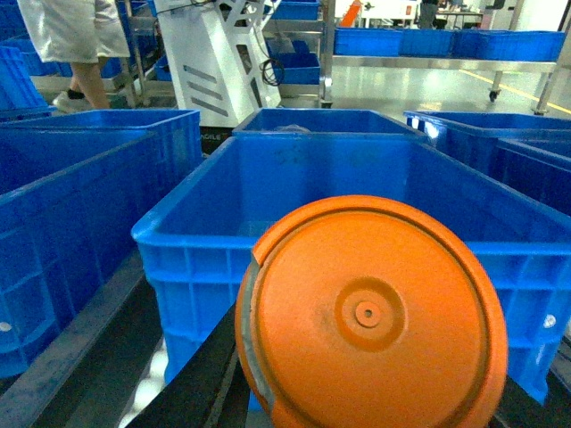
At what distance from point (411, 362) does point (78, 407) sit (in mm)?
349

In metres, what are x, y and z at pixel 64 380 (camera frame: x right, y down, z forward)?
(-0.193, 0.136, 0.303)

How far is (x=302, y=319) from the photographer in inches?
2.50

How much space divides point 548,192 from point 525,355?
1.191 ft

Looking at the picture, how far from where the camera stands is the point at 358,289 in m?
0.063

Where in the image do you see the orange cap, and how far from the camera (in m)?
[370,316], 0.062 m

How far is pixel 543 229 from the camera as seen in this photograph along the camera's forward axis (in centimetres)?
29.4

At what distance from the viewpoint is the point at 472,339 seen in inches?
2.42

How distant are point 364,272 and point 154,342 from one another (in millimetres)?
391

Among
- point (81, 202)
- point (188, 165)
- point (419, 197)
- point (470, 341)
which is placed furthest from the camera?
point (188, 165)

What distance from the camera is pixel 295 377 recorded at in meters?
0.062

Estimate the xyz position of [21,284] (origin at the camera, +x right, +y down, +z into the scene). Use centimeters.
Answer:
(-24.0, 5.7, 31.8)

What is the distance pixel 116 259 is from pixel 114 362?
17.9 cm

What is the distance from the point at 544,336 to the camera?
26.0 cm

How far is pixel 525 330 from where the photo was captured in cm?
25.9

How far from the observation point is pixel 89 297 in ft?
1.402

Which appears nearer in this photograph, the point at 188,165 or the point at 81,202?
the point at 81,202

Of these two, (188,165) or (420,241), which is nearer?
(420,241)
